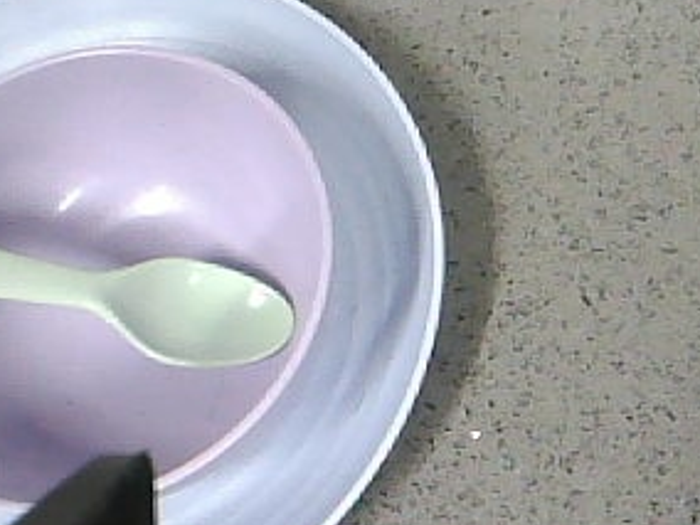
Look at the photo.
1. What's the z-distance of point (x=420, y=82) from the camera? Tell me briefly.
Estimated at 0.412m.
2. Length of the straight line joining point (x=326, y=262) and point (x=366, y=188)? Tell me briefly.
Just about 0.066m.
3. how far between point (x=247, y=168) and point (x=654, y=269)
Answer in a sentence.
The distance is about 0.128m.
4. What depth does the camera see point (x=55, y=422) at? Tell me briefly.
0.369m or so.
5. Report the depth value at point (x=326, y=262). Tell me briefly.
Close to 0.319m.
